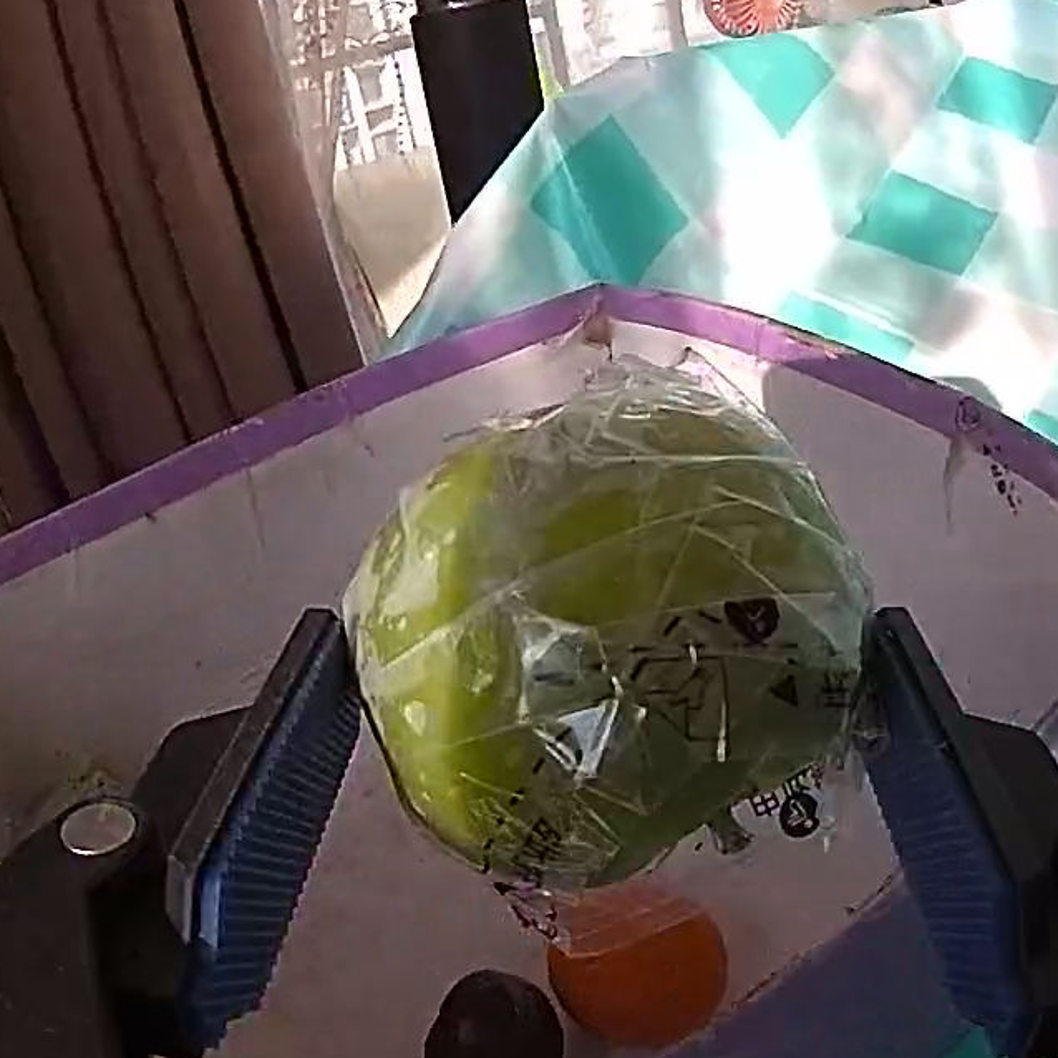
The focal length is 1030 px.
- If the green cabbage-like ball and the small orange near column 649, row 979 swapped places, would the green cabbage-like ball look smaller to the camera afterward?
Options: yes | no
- yes
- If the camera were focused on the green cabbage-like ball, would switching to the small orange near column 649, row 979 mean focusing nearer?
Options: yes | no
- no
